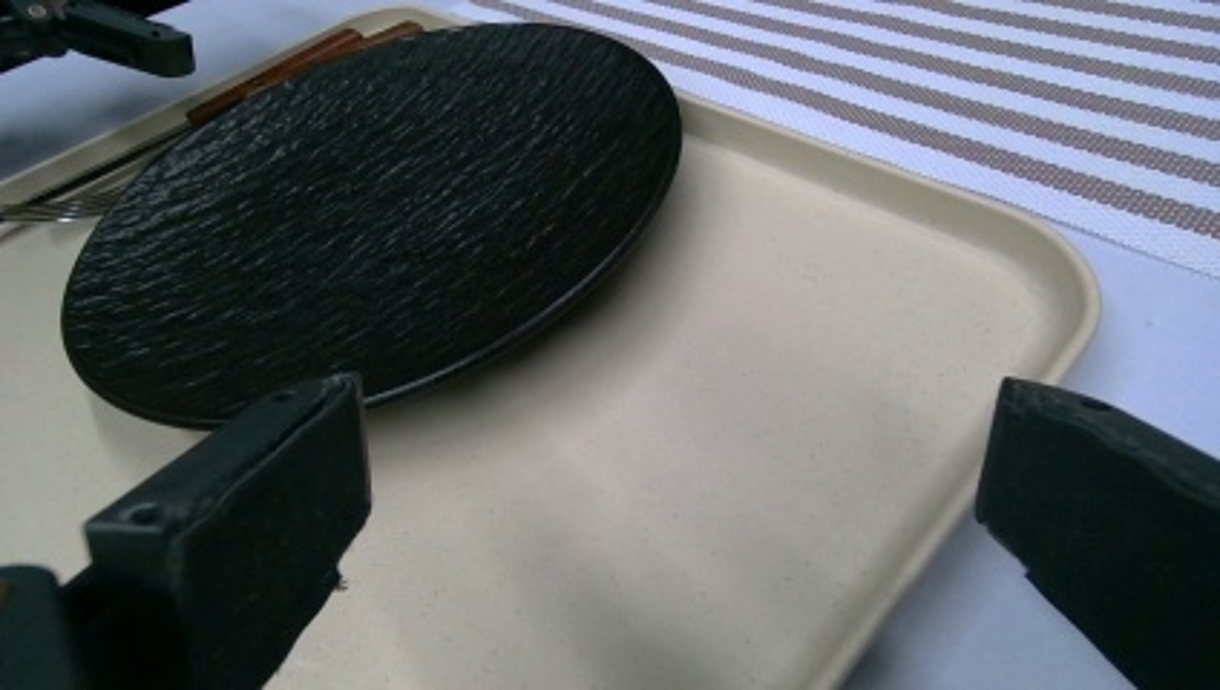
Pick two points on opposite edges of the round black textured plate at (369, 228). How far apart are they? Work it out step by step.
Real size ~ 20.2 cm
Edge pixels: (74, 359), (671, 94)
Apparent size = sqrt((671 - 74)**2 + (359 - 94)**2) = 653 px
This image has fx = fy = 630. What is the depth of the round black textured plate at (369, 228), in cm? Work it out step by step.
Distance = focal length * real size / apparent size = 630 * 20.2 / 653 = 19.5 cm
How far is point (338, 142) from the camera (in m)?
0.249
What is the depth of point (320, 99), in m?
0.264
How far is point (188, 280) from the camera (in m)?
0.205
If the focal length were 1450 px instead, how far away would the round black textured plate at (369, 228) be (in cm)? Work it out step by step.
Distance = focal length * real size / apparent size = 1450 * 20.2 / 653 = 44.9 cm
